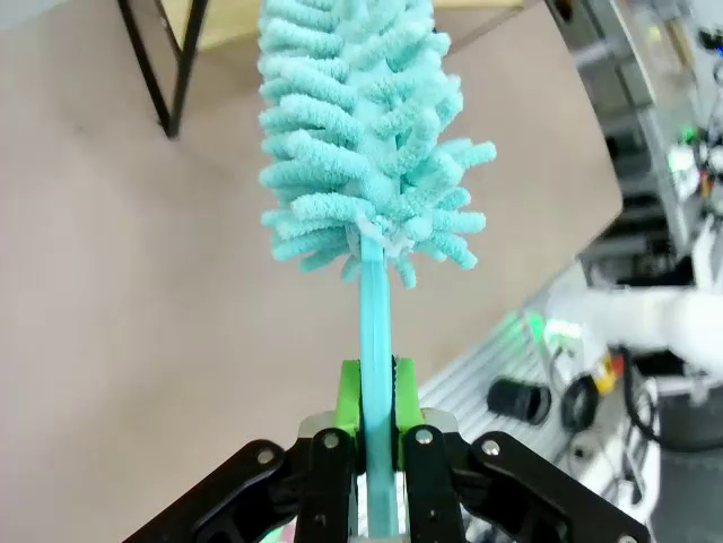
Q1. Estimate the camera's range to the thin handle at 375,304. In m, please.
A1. Close to 0.125 meters.

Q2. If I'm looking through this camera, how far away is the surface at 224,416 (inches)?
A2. Somewhere near 14.9 inches.

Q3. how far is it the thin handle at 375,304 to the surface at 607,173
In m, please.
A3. 0.884 meters

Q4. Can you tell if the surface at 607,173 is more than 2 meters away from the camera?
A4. nope

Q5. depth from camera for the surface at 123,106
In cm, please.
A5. 33.2 centimeters, roughly.

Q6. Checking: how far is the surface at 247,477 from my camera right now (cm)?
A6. That's 8.9 centimeters.

